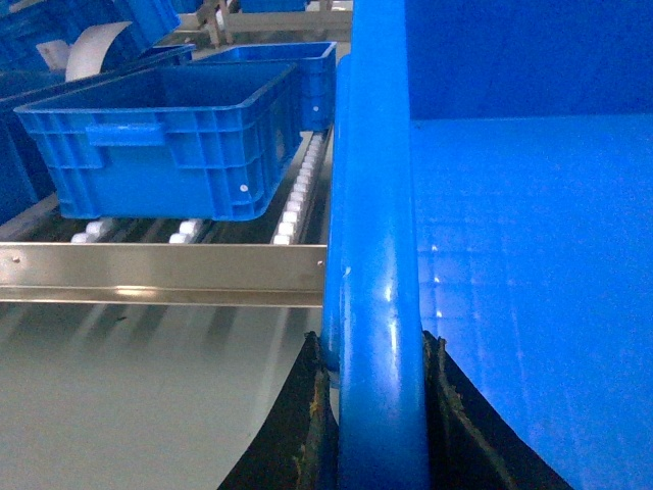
pixel (335, 341) depth estimate (cm): 8.3
closest to lens, pixel (298, 299) or pixel (489, 39): pixel (489, 39)
pixel (123, 328) distance from viewpoint (cm): 93.3
distance from camera to pixel (299, 383) (cm): 7.5
sensor-to-pixel (45, 226) distance (cm): 66.1
Distance (pixel (335, 341), pixel (299, 383)) (cm): 1.1
